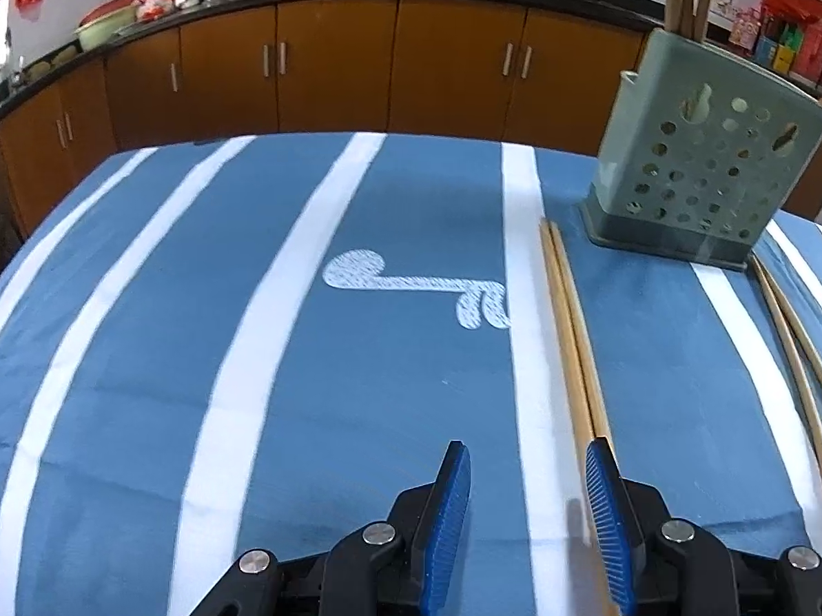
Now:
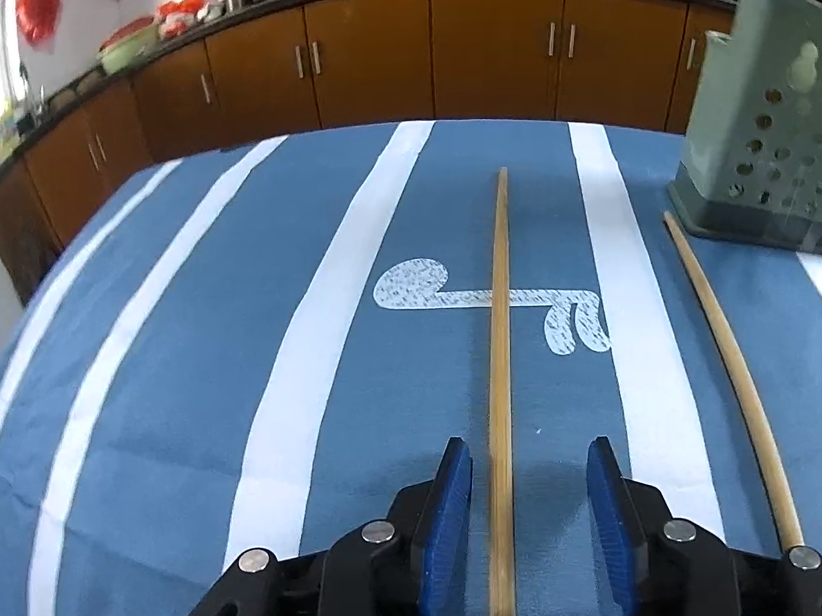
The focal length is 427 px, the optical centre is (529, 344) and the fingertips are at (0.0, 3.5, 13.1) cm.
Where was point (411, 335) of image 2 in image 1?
[351, 309]
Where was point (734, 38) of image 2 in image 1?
[640, 77]
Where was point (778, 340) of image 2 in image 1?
[658, 334]
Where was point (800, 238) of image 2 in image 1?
[695, 250]
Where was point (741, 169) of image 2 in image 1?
[638, 189]
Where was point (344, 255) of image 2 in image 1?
[301, 243]
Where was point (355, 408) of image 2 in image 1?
[303, 366]
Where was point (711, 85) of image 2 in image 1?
[619, 115]
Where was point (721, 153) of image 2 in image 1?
[621, 174]
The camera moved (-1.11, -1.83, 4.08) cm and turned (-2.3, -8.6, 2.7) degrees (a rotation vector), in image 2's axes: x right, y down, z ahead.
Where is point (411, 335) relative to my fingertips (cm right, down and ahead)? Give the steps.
Match in image 1: (351, 309)
Lens distortion: small
Without the rotation = (351, 309) rotated by (2.3, 8.6, -2.7) degrees = (420, 300)
Shift in y = 300 − 335 = -35 px
Pixels from centre = 300 − 344 = -44 px
Depth = (focal length × move down − pixels from centre × move ahead) / shift = (427 × (-1.83) − (-44) × 4.08) / (-35) = (-781.41 − (-179.52)) / (-35) = -601.89 / (-35) = 17.2 cm
Right of the camera ≈ -4.9 cm
Down from the camera ≈ -0.4 cm
Offset = (right, down, depth) − fingertips = (-4.9, -0.4, 17.2) − (0.0, 3.5, 13.1) = (-4.9, -3.9, 4.1) cm
Would closing now pinch that exact spot? no
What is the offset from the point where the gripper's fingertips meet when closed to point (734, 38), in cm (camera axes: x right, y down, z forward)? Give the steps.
Match in image 1: (640, 77)
Lens distortion: too large to triangulate
Depth by eye ≈ 14.3 cm
Right of the camera ≈ 9.5 cm
Down from the camera ≈ -14.3 cm
Offset = (right, down, depth) − fingertips = (9.5, -14.3, 14.3) − (0.0, 3.5, 13.1) = (9.5, -17.8, 1.2) cm
Would closing now pinch that exact spot? no
